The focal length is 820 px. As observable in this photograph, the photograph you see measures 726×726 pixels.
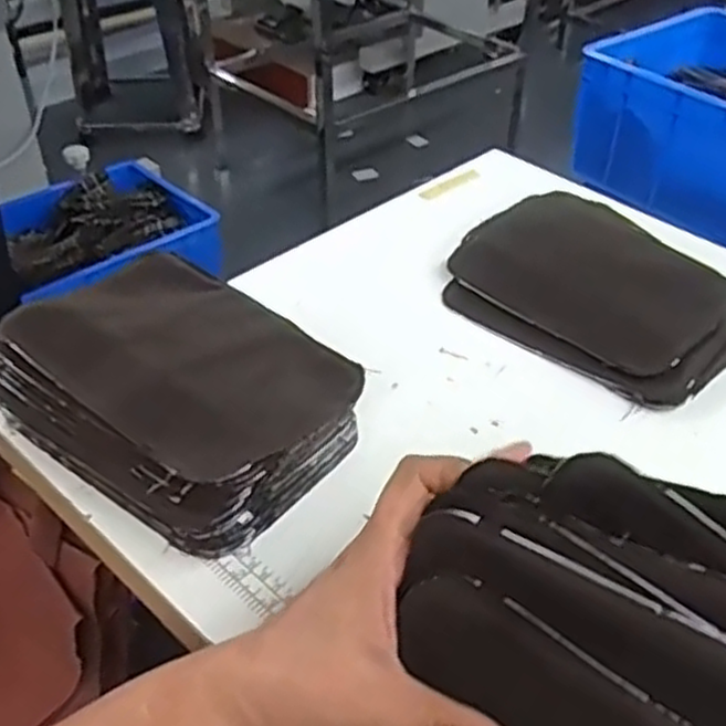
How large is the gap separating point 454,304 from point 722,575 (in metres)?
0.378

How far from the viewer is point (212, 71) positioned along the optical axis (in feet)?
7.899

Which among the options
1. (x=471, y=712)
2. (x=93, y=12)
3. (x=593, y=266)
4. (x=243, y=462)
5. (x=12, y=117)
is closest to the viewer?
(x=471, y=712)

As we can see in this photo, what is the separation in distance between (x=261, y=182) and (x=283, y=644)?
2289 mm

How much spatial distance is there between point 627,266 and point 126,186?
5.171 feet

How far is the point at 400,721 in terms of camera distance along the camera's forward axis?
29.1 cm

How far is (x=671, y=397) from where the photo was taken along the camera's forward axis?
1.739 ft

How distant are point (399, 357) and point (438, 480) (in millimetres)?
239

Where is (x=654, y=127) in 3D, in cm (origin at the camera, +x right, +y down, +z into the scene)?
(42.9, -34.5, 119.3)

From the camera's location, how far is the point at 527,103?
8.475ft

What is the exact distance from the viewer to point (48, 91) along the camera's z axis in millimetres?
2297

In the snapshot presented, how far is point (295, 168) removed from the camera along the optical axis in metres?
2.501

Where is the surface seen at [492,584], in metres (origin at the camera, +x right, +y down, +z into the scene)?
(0.048, 0.083, 0.299)

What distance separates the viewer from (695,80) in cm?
134.7

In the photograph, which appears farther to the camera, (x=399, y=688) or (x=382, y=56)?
(x=382, y=56)

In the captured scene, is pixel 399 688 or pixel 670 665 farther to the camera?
pixel 399 688

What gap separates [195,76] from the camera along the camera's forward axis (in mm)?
2545

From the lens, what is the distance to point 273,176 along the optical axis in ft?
8.220

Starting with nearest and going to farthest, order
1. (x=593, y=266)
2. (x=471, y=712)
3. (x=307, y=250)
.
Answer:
(x=471, y=712) < (x=593, y=266) < (x=307, y=250)

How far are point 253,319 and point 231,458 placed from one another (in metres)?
0.116

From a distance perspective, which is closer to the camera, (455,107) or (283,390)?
(283,390)

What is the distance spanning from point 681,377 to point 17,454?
1.402 ft

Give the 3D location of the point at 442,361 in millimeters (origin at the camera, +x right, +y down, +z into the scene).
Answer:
(56, 0, 567)
